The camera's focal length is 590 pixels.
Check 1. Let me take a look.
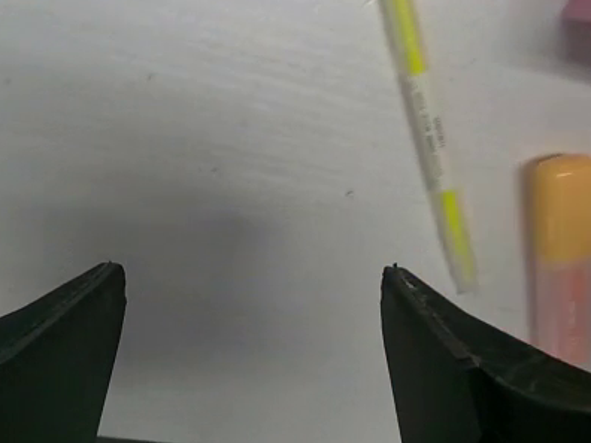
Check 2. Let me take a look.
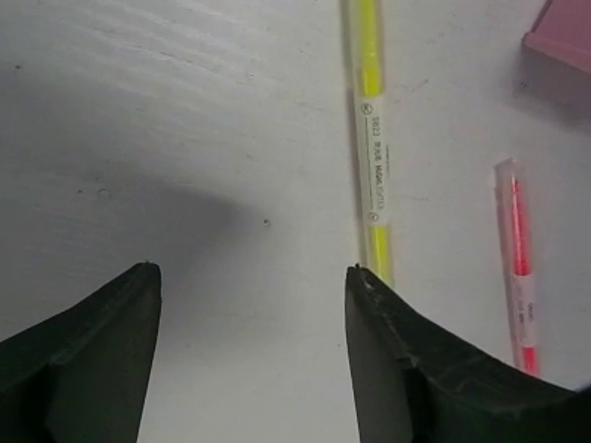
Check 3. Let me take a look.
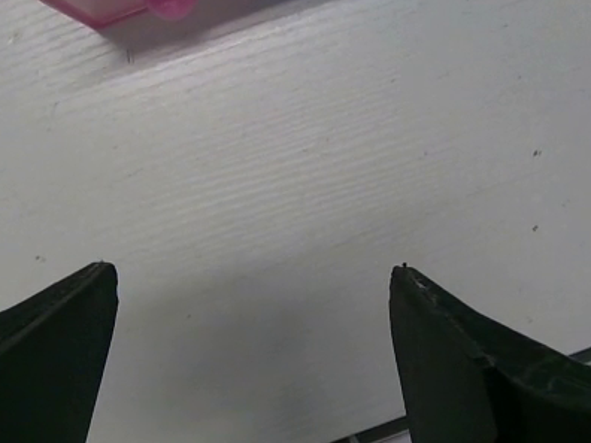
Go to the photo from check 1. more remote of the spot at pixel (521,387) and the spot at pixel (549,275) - the spot at pixel (549,275)
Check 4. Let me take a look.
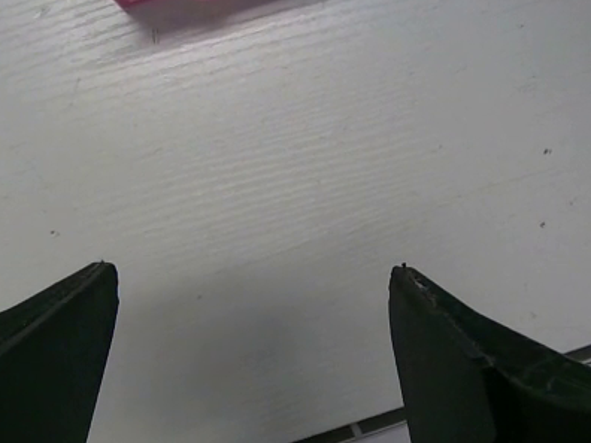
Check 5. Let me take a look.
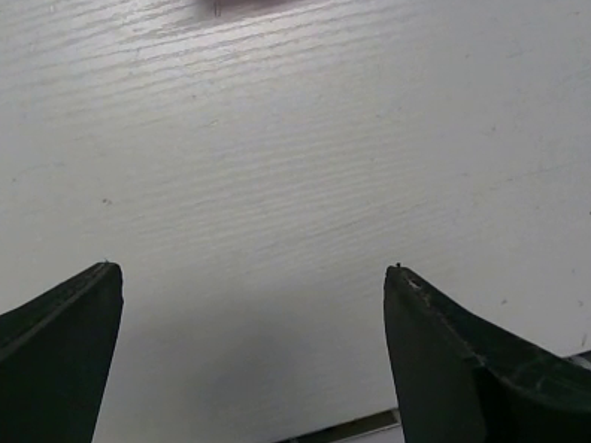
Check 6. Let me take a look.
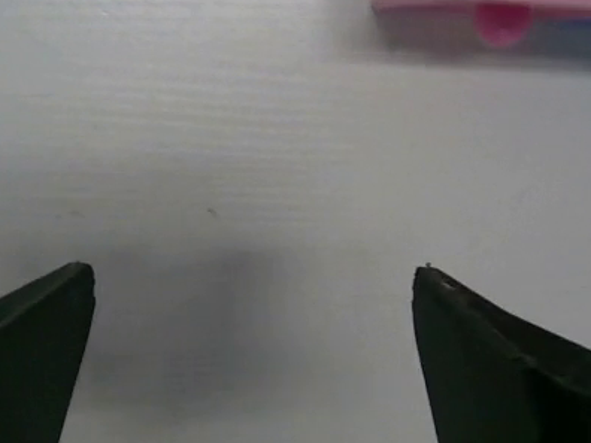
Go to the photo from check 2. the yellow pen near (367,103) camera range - 18.4 centimeters
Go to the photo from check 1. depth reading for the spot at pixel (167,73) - 21.0 centimeters
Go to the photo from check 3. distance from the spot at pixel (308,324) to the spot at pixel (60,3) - 17.2 centimeters
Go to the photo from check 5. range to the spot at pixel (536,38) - 27.4 centimeters
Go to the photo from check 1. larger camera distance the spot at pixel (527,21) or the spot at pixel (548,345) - the spot at pixel (548,345)
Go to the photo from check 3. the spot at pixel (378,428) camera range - 29.1 centimeters
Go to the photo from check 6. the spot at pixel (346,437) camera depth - 28.9 centimeters
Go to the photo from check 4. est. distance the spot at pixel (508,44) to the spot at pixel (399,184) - 8.1 centimeters
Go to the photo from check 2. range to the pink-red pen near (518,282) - 25.8 centimeters
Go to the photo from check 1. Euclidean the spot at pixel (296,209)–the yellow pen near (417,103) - 6.2 centimeters
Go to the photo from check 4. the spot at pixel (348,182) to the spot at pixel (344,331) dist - 7.2 centimeters
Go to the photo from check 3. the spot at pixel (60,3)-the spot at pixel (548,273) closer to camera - the spot at pixel (60,3)
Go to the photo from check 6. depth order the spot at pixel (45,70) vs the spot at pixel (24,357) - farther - the spot at pixel (45,70)
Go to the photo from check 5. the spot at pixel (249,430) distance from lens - 28.3 centimeters
